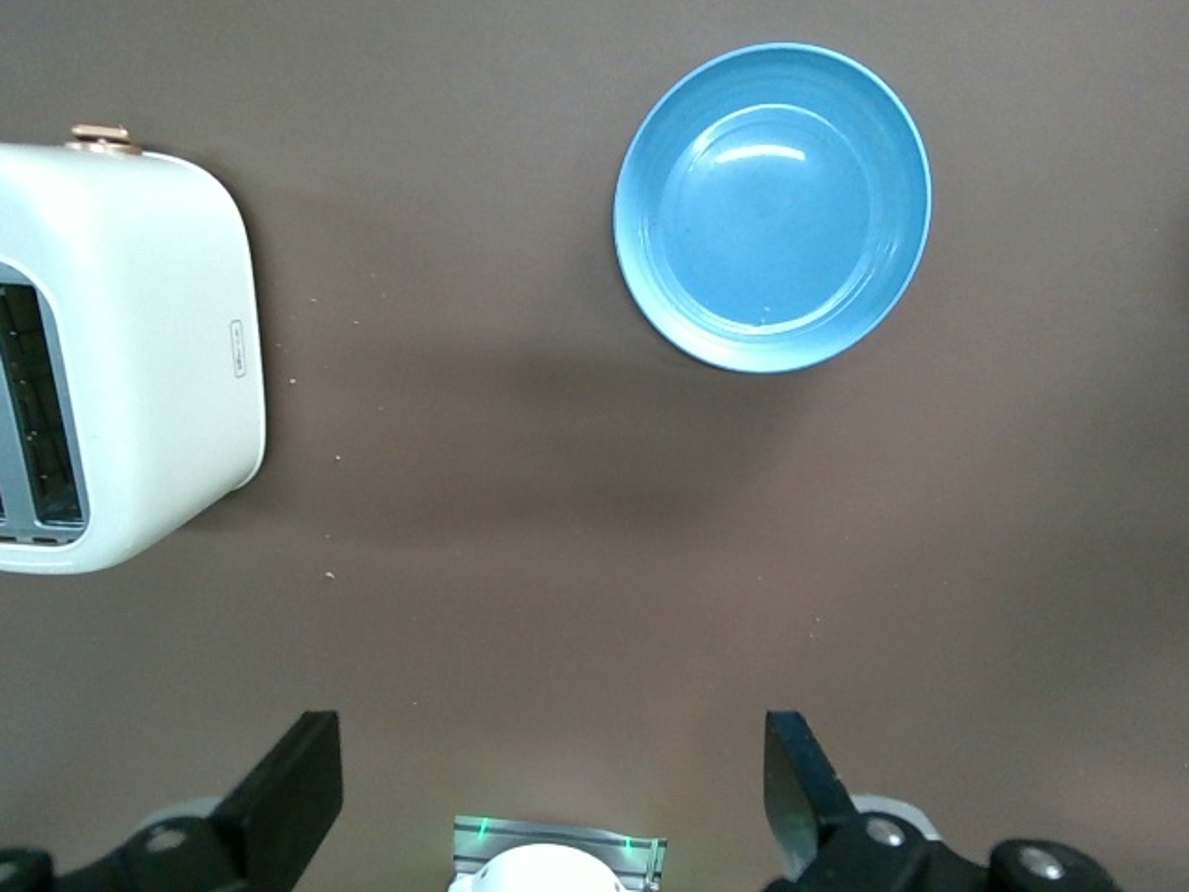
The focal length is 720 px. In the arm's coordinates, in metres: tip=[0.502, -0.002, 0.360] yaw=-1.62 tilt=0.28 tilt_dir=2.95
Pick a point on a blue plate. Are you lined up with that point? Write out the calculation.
Blue plate: at (773, 194)
Where the gripper would land: (605, 355)
Offset right in the picture ≈ 0.112 m
Offset up in the picture ≈ 0.106 m
Picture right, in the arm's axes = (cos(yaw), sin(yaw)) = (cos(-1.62), sin(-1.62)) = (-0.049, -0.999)
Picture up, in the arm's axes = (-sin(yaw), cos(yaw)) = (0.999, -0.049)
Move = offset right × picture right + offset up × picture up = 0.112 × (-0.049, -0.999) + 0.106 × (0.999, -0.049) = (0.100, -0.117) m
Target = tip + move = (0.502, -0.002) + (0.100, -0.117) = (0.602, -0.119) m
Length of the move = √(0.100² + (-0.117)²) = 0.154 m
Lined up (within 0.02 m)? 0.154 ≥ 0.02, so no
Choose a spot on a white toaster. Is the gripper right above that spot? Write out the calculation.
White toaster: at (130, 335)
Where the gripper would land: (605, 355)
Offset right in the picture ≈ -0.240 m
Offset up in the picture ≈ 0.047 m
Picture right, in the arm's axes = (cos(yaw), sin(yaw)) = (cos(-1.62), sin(-1.62)) = (-0.049, -0.999)
Picture up, in the arm's axes = (-sin(yaw), cos(yaw)) = (0.999, -0.049)
Move = offset right × picture right + offset up × picture up = -0.240 × (-0.049, -0.999) + 0.047 × (0.999, -0.049) = (0.059, 0.237) m
Target = tip + move = (0.502, -0.002) + (0.059, 0.237) = (0.561, 0.235) m
Length of the move = √(0.059² + 0.237²) = 0.244 m
Lined up (within 0.02 m)? 0.244 ≥ 0.02, so no
